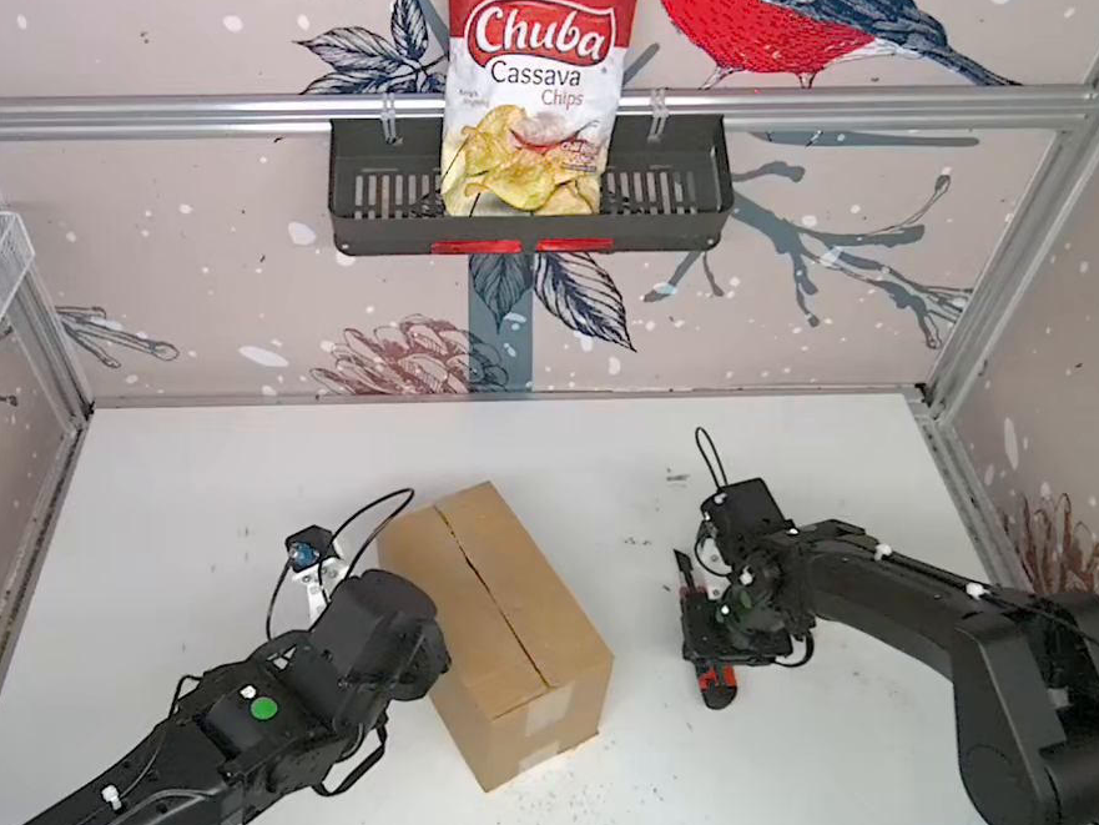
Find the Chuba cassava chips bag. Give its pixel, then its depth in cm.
(509, 155), 89.0 cm
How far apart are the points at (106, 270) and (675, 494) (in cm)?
76.2
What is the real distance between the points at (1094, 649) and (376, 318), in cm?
87.6
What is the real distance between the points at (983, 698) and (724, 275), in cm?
74.1
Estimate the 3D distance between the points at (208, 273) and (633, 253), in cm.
52.7
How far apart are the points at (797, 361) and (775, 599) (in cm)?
59.3
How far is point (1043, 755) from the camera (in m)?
0.493
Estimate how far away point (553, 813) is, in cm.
87.7
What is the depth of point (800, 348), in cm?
123.4
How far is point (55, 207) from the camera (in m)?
1.064
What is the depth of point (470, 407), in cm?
124.4
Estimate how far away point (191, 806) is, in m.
0.492
